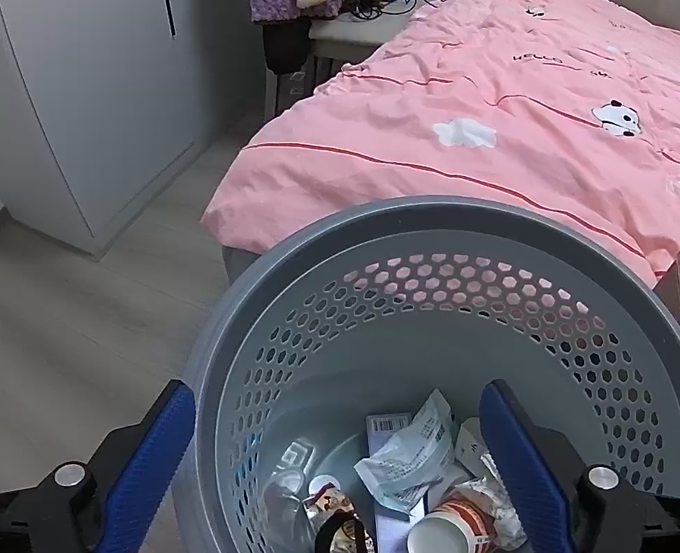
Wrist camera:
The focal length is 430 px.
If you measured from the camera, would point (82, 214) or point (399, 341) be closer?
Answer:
point (399, 341)
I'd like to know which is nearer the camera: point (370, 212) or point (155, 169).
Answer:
point (370, 212)
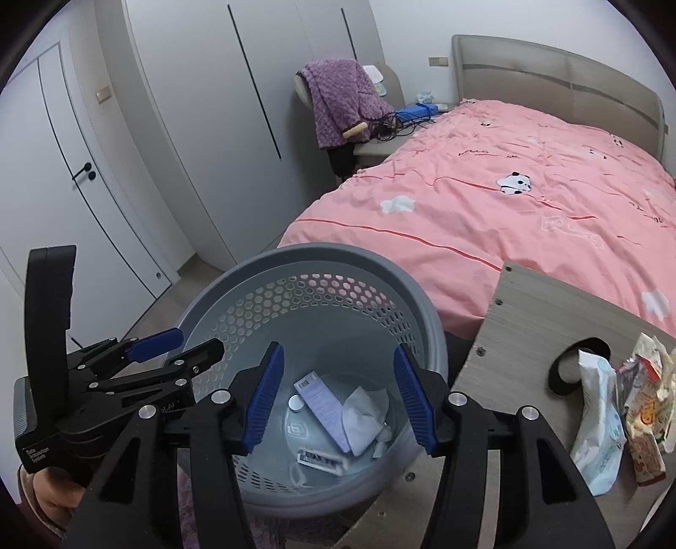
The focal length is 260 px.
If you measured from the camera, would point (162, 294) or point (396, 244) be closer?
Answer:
point (396, 244)
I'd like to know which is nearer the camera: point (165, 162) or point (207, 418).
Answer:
point (207, 418)
